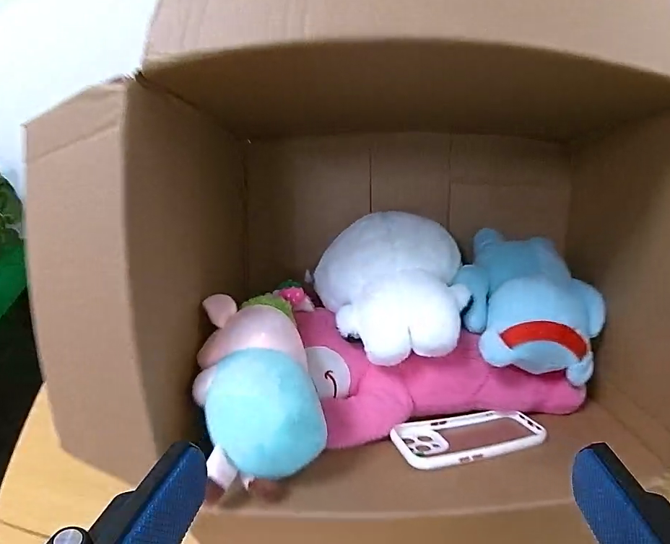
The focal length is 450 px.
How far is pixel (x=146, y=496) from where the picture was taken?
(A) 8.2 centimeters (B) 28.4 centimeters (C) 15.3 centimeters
A
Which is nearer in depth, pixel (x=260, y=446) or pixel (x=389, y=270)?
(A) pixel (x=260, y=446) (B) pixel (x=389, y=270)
A
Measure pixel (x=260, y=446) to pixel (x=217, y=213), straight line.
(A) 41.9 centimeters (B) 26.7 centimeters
B
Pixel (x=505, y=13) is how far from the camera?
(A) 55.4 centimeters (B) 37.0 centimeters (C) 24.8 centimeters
C
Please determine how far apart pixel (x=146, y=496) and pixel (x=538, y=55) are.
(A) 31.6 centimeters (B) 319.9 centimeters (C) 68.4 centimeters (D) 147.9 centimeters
A
